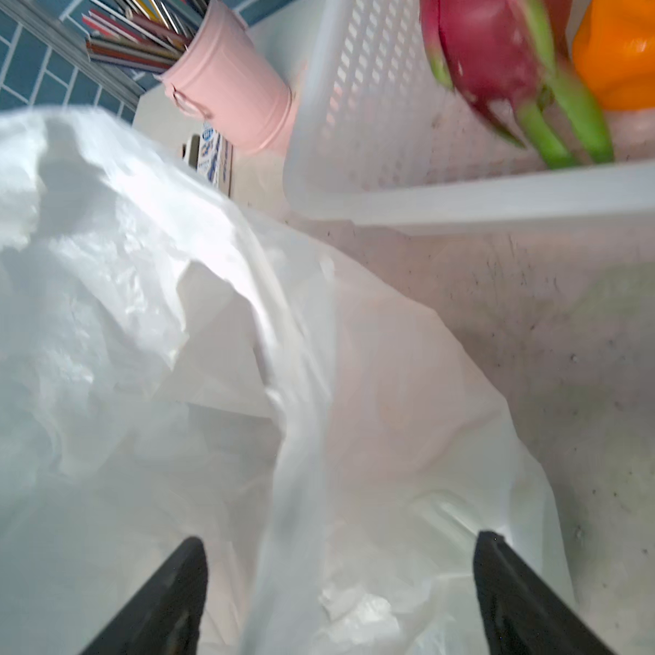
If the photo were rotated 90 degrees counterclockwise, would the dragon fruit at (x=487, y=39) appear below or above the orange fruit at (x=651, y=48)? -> below
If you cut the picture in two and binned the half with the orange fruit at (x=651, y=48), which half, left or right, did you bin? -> right
